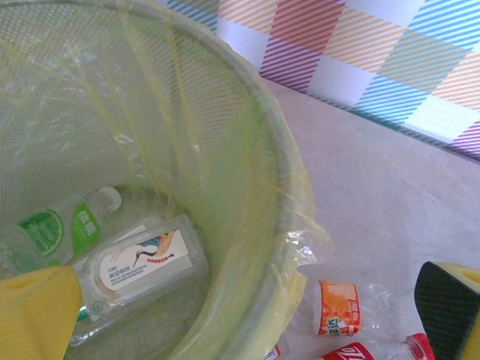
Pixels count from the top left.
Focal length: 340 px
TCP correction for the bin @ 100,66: 0.11 meters to the left / 0.02 meters up.
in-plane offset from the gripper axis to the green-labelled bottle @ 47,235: 0.18 meters to the left / 0.13 meters down.
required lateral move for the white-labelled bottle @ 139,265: Left.
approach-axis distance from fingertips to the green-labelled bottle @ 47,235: 0.17 meters.
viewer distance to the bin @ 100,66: 0.26 meters.
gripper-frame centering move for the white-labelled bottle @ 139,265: 0.09 meters to the left / 0.15 meters down.
